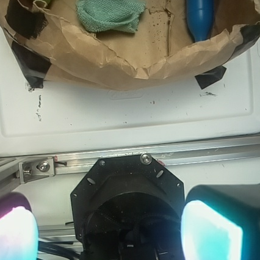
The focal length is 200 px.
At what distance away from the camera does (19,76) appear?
26.1 centimetres

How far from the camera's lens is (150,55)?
0.857ft

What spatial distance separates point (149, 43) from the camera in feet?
0.855

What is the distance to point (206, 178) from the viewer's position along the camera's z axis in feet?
0.953

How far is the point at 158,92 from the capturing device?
0.914ft

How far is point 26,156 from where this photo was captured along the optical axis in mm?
262

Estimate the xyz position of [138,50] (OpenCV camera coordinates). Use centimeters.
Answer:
(1.1, -10.1, 26.1)

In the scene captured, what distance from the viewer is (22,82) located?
10.30 inches

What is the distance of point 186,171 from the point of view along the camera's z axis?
28.7 cm

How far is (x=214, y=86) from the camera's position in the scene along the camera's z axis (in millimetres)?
285

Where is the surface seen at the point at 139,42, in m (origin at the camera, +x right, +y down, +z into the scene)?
(0.013, -0.111, 0.260)

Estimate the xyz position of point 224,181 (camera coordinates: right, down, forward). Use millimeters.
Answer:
(132, 72, 293)
